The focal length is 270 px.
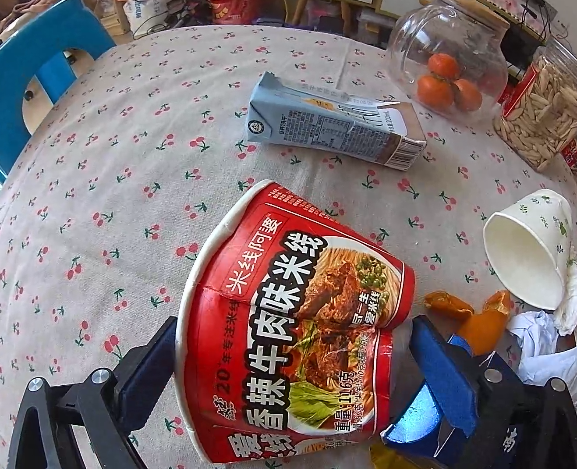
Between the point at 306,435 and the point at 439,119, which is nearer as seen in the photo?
the point at 306,435

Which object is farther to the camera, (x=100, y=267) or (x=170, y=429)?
(x=100, y=267)

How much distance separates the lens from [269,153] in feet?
0.603

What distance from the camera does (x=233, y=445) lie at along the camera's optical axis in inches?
3.58

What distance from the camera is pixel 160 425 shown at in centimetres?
10.9

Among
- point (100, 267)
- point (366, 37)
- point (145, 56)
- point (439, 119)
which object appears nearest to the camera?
point (100, 267)

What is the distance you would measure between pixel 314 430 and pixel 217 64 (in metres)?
0.308

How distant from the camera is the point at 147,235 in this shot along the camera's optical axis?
6.16 inches

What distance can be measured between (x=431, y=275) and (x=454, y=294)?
0.070 feet

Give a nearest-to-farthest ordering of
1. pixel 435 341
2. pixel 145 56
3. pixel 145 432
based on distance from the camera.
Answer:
pixel 435 341 < pixel 145 432 < pixel 145 56

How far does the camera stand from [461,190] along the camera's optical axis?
0.187 metres

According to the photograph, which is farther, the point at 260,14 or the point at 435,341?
the point at 260,14

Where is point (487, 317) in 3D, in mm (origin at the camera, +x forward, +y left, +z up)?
(123, -118, -49)

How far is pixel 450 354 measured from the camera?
73mm

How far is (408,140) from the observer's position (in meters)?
0.158

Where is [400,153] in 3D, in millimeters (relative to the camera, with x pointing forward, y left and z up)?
(167, -75, 55)

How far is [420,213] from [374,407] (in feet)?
0.449

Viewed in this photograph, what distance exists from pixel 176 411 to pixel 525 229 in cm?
23.5

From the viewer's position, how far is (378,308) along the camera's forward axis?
0.096m

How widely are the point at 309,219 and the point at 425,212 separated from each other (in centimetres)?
10.5

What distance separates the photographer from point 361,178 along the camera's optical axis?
7.22 inches

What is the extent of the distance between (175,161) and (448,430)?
22.2 centimetres

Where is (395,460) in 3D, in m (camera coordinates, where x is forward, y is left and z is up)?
(0.094, -0.054, -0.116)
